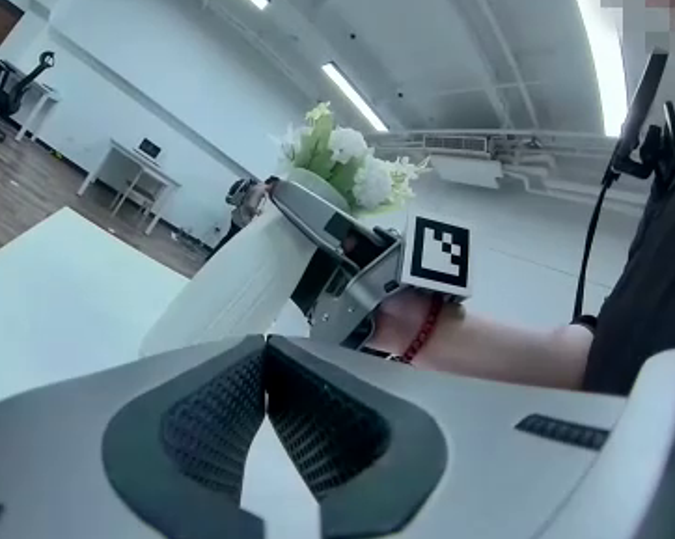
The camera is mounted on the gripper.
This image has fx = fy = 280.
Judging from the image, how far is the surface at x=226, y=138 from the surface at x=179, y=250?

1.83 m

Find the vase. Give the pixel, then the depth in m.

x=235, y=284, 0.22 m

